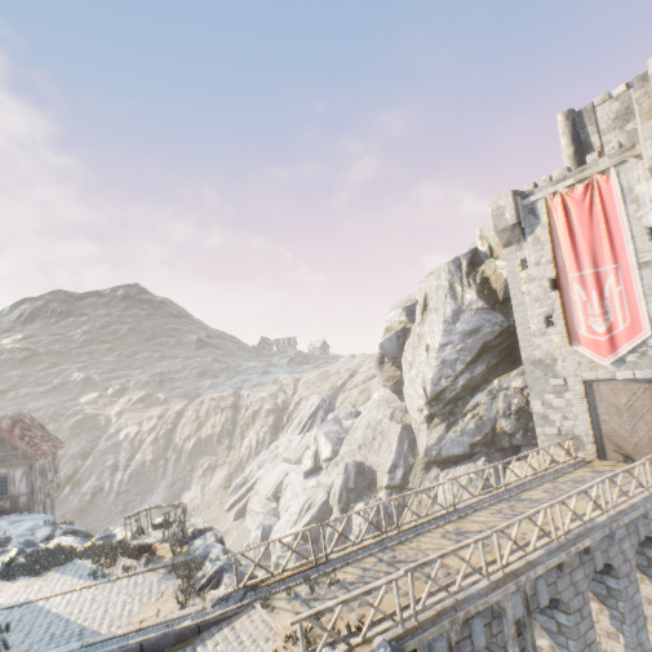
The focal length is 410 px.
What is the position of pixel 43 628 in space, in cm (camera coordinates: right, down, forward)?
(-816, 874, 1141)

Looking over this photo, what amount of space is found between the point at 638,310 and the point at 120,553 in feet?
79.6

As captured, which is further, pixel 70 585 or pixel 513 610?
pixel 70 585

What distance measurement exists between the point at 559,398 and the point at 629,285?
653cm

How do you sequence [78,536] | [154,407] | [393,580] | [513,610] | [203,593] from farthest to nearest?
[154,407] > [78,536] > [203,593] > [513,610] > [393,580]

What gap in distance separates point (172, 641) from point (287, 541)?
22.4 m

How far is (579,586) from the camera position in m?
13.1

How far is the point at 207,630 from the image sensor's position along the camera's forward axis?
10785 millimetres

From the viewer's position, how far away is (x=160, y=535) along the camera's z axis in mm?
15511

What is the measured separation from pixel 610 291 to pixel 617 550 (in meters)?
11.3

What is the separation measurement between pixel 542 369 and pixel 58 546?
2467 cm

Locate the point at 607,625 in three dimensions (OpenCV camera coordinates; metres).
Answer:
(9.78, 10.49, 14.61)

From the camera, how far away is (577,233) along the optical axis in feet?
68.7

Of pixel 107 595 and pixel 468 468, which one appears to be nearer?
pixel 107 595

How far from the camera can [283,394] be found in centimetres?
6947

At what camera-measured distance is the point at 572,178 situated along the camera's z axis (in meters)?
21.1

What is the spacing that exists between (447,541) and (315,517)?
21.4m

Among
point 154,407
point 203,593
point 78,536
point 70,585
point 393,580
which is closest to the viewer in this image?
point 393,580

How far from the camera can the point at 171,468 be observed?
53115 mm

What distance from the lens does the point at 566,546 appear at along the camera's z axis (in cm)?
1283

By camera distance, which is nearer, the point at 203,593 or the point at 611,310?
the point at 203,593

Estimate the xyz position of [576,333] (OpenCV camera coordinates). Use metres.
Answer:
(12.53, 0.46, 21.30)

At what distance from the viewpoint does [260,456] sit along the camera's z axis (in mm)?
53228
